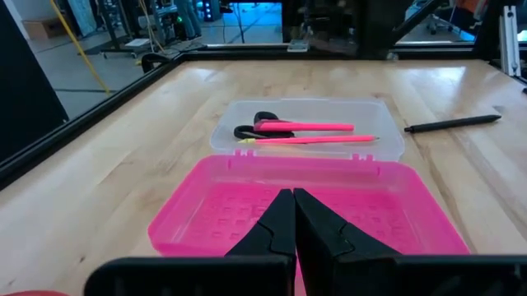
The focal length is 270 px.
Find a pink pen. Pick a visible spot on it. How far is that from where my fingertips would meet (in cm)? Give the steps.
Where the fingertips would meet: pixel (290, 197), depth ≈ 11.0 cm
Pink pen: pixel (266, 126), depth ≈ 35.7 cm
Ahead = object depth - fingertip depth = 35.7 - 11.0 = 24.7 cm
Right of the fingertips ≈ -0.9 cm
Down from the fingertips ≈ -5.2 cm
Straight-line distance = sqrt(ahead^2 + right^2 + down^2) = sqrt(24.7^2 + (-0.9)^2 + (-5.2)^2) = 25.3 cm
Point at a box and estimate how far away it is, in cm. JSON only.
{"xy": [46, 28], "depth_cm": 417.1}
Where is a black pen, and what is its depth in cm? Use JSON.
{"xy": [487, 118], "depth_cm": 37.1}
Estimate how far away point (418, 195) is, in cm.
23.2
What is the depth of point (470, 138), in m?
0.346
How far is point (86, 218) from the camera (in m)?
0.270
